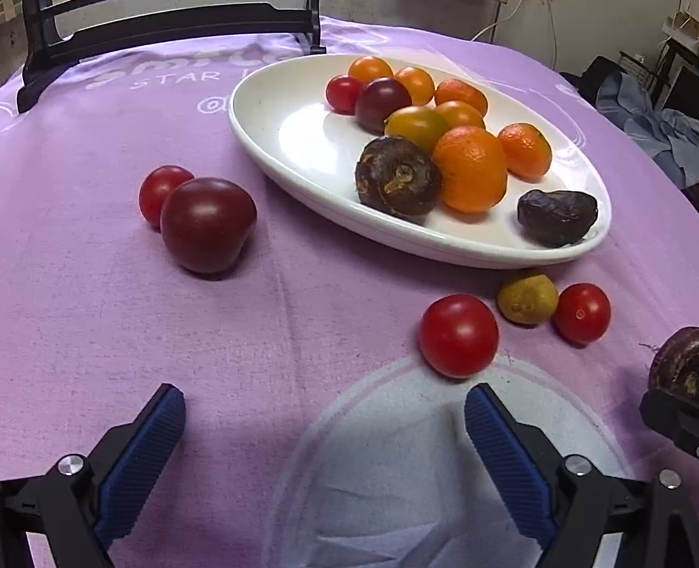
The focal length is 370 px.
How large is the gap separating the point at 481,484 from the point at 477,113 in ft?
0.727

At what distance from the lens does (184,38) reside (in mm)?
329

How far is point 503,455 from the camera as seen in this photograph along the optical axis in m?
0.086

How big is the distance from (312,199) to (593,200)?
0.497ft

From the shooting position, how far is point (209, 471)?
103mm

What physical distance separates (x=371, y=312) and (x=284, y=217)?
67 millimetres

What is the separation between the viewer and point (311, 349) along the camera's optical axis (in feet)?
0.450

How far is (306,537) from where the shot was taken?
94 mm

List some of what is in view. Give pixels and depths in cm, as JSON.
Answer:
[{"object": "yellow-green fruit", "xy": [527, 299], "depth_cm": 15.0}, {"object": "purple cloth", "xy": [29, 314], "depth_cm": 12.0}, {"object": "dark red tomato", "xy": [208, 225], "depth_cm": 13.4}, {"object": "round painted screen", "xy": [167, 13], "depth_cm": 30.5}, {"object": "white oval plate", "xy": [282, 146], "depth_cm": 20.7}]

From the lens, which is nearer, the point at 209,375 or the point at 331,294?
the point at 209,375

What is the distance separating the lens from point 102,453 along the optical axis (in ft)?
0.226

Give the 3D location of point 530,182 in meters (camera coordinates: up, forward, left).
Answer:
(0.073, 0.237, -0.131)

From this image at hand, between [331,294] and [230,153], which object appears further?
[230,153]

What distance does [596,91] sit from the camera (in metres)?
0.831

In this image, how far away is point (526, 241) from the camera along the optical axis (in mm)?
189

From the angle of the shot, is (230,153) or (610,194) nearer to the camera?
(230,153)

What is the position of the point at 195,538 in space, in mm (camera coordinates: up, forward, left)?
(-79, 87, 46)

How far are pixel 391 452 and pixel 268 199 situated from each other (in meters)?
0.135
